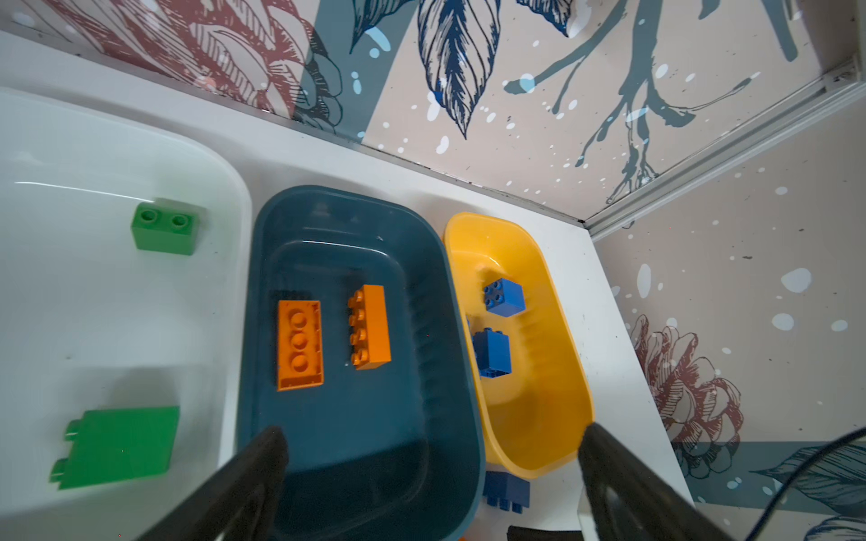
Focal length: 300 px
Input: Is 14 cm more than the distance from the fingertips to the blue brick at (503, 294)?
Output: Nope
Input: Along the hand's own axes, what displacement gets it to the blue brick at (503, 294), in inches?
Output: The hand-frame displacement from the fingertips to the blue brick at (503, 294) is 3.6 in to the right, 4.3 in down and 10.0 in forward.
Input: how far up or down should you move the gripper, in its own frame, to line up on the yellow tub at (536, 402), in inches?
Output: For the arm to point straight at the yellow tub at (536, 402), its up/down shift in the gripper's frame is 8.7 in down.
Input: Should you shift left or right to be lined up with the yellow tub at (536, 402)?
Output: From what I can see, right.
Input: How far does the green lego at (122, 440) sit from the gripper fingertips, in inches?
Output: The gap is 6.7 in.
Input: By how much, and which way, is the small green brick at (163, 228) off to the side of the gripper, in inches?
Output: 6.9 in to the left or so.
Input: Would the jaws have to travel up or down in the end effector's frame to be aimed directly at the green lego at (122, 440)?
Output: In the tool frame, the vertical direction toward the green lego at (122, 440) is down.
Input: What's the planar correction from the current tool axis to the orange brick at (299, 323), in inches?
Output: It's 4.1 in to the left and 2.5 in down.
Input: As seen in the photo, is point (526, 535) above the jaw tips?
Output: Nope.
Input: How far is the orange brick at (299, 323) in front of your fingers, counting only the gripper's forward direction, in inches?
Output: It's 5.5 in.
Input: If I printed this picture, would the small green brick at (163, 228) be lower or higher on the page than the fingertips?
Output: In the picture, the small green brick at (163, 228) appears higher than the fingertips.
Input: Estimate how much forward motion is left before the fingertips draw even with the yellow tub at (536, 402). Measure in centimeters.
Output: Close to 19.8 cm.
